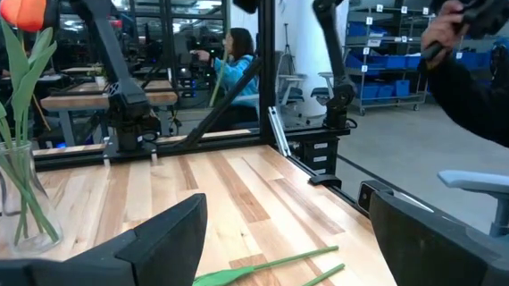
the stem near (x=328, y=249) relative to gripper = 8 cm to the right, 20 cm down and 23 cm forward
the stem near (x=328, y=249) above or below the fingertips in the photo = below
